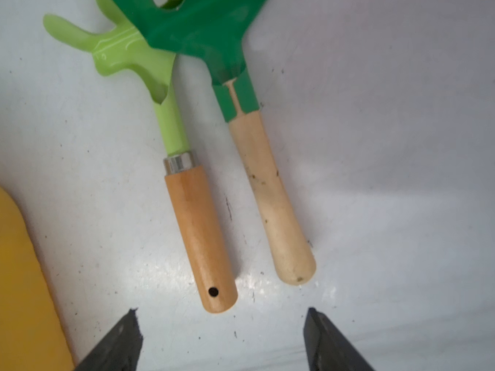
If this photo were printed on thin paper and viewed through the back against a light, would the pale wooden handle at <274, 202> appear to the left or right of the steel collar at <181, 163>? left
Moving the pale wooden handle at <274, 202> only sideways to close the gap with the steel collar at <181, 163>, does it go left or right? left
